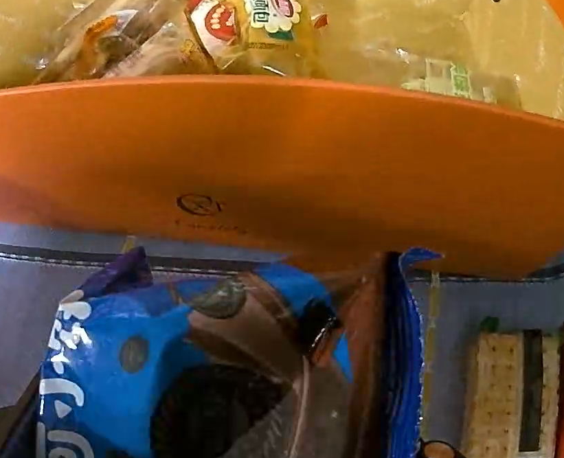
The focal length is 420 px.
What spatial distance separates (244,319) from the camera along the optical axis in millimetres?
96

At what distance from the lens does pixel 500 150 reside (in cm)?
11.8

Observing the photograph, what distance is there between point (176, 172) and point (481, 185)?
111 mm

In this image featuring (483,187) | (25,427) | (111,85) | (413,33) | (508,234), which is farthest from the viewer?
(413,33)

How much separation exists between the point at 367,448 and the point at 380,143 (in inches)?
3.35

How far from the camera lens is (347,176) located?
0.14 m

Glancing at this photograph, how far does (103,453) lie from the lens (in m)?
0.08

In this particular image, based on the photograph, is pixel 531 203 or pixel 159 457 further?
pixel 531 203

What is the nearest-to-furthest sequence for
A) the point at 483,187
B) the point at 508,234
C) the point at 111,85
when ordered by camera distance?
the point at 111,85
the point at 483,187
the point at 508,234

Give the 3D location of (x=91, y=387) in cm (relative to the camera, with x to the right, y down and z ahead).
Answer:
(-4.4, 3.8, 8.7)

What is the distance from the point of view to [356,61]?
0.28 m

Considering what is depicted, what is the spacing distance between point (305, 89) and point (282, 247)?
0.12 meters

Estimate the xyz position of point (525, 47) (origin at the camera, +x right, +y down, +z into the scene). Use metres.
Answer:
(0.154, -0.110, 0.210)

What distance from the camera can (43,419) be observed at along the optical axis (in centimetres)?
8.2

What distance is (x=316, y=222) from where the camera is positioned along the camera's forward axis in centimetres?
18.1

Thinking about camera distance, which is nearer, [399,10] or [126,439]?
[126,439]

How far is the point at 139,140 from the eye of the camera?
0.444 feet

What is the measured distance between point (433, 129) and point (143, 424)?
4.32 inches

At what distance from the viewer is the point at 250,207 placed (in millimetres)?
177

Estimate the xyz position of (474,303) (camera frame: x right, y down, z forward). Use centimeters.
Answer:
(10.6, 3.8, 21.1)

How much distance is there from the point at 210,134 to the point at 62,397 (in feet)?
0.29

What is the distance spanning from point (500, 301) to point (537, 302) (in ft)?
0.09

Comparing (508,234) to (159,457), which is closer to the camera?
(159,457)
